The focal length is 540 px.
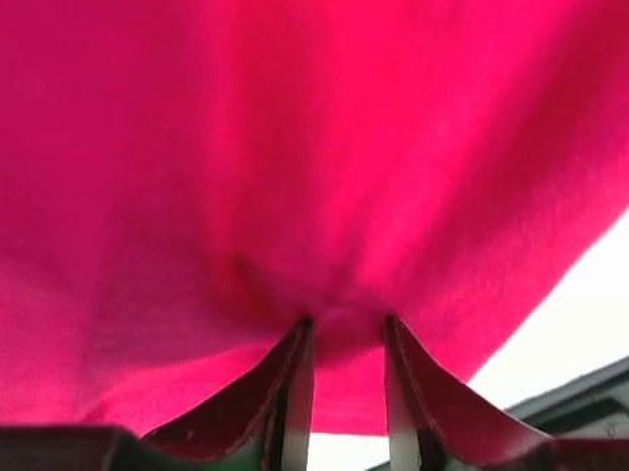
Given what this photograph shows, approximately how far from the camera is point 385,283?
0.448ft

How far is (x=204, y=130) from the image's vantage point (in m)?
0.104

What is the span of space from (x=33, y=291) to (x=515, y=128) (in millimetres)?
115

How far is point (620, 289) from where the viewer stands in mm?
177

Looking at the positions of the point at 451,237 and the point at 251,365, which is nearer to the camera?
the point at 451,237

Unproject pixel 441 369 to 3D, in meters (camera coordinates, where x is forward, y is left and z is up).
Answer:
(0.099, -0.024, -0.026)

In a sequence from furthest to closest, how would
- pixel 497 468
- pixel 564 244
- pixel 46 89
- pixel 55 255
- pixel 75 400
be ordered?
pixel 75 400 → pixel 564 244 → pixel 55 255 → pixel 46 89 → pixel 497 468

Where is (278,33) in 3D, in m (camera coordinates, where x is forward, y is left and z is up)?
(0.092, 0.006, 0.034)

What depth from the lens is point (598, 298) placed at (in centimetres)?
17.9

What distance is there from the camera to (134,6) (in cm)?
8.7

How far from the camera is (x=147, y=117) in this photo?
0.332 feet

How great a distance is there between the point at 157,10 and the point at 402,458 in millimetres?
89

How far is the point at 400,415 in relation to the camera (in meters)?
0.101

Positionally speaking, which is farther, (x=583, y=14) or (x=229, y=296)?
(x=229, y=296)

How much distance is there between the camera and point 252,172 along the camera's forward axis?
111 mm

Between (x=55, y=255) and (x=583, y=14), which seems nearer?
(x=583, y=14)

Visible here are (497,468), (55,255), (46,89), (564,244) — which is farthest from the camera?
(564,244)

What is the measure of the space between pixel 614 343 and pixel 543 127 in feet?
0.493

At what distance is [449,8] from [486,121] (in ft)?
0.088

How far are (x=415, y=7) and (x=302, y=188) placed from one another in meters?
0.042

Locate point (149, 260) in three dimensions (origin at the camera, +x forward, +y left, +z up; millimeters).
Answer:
(126, 38, -6)

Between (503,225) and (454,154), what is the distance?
0.026 meters

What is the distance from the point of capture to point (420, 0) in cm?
9.1
